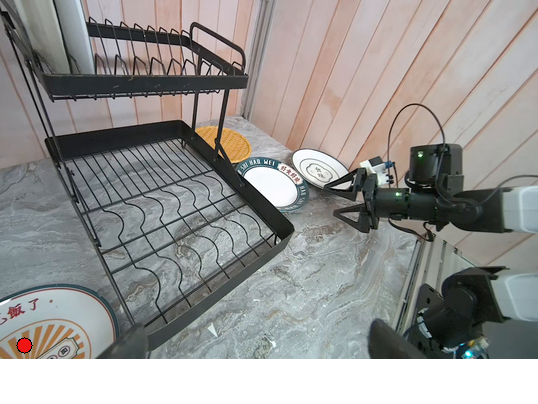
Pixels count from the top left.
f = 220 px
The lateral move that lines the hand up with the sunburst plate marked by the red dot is 273 millimeters to the left.
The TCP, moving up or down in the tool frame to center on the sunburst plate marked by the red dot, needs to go 168 millimeters down.
